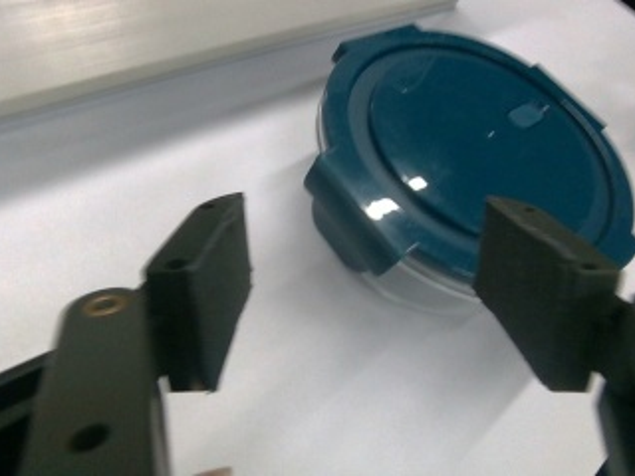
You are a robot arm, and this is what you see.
Between point column 588, row 155 and point column 169, row 155, the one that lies farther from the camera is point column 169, row 155.
The z-distance from the camera to point column 153, row 242 is 0.201 m.
From the lens, point column 356, row 369 is about 0.191 m away.
Of point column 590, row 300 and point column 516, row 205, the more remote from the camera is point column 516, row 205.
